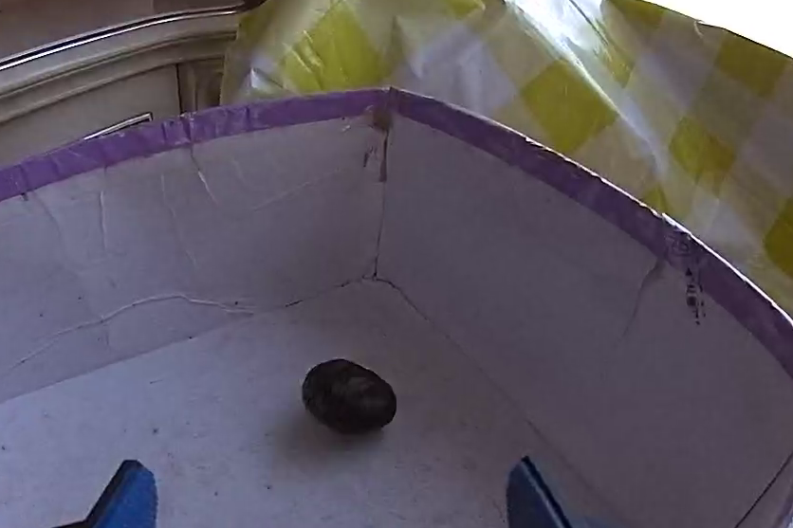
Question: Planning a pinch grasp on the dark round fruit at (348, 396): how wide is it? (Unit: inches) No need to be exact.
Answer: About 1 inch.

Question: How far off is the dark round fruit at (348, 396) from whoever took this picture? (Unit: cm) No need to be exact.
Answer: About 25 centimetres.

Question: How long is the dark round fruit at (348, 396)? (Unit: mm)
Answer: About 42 millimetres.

